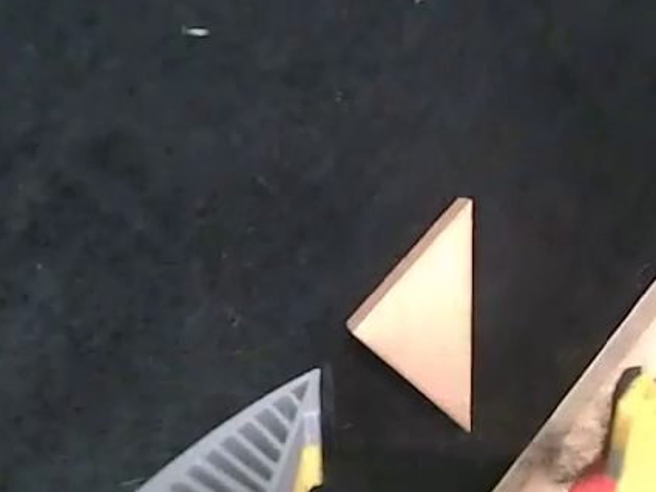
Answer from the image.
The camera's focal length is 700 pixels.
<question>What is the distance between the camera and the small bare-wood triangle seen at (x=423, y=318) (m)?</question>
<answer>0.144 m</answer>
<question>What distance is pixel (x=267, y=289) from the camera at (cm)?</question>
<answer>13.9 cm</answer>
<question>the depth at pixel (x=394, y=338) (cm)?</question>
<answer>14.3 cm</answer>
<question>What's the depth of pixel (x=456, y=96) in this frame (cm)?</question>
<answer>14.1 cm</answer>
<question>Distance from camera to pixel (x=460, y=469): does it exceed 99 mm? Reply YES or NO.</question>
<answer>YES</answer>
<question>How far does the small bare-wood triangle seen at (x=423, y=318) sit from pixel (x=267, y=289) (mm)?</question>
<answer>33 mm</answer>
